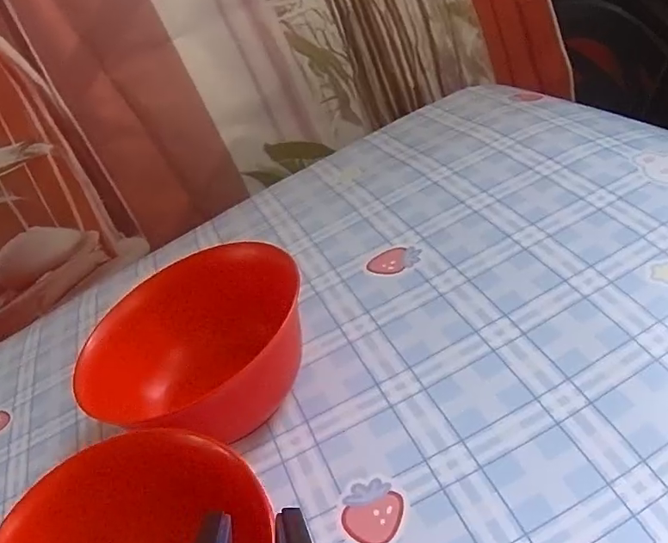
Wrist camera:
the depth at point x=581, y=83 in centimeters?
Approx. 79.6 cm.
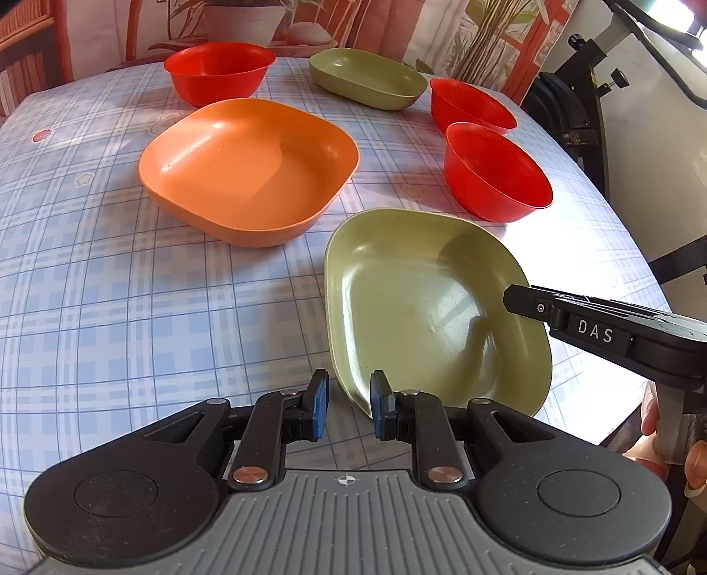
the depth at point x=252, y=25 in centimeters?
Approx. 39.1 cm.
